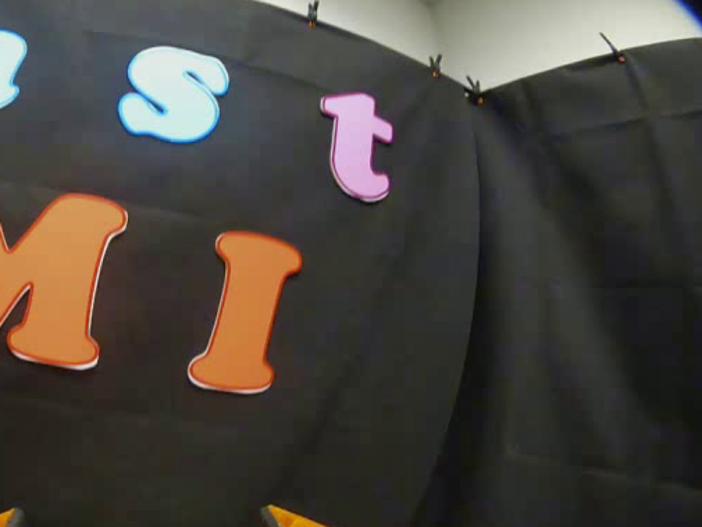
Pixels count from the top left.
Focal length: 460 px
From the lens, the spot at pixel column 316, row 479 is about 81.1 cm away.
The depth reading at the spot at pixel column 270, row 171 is 80.2 cm.
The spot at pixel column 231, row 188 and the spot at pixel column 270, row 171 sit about 8.5 cm from each other.
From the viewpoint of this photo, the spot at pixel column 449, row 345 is 99.2 cm away.
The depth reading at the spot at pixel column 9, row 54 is 57.8 cm.
